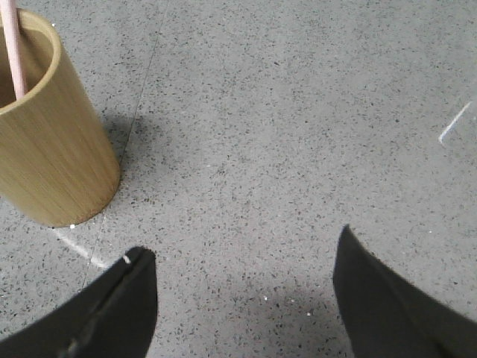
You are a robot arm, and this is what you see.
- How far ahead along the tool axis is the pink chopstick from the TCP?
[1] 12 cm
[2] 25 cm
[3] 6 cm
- 1
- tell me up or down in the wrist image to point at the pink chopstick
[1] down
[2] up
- 2
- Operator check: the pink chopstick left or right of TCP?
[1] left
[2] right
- 1
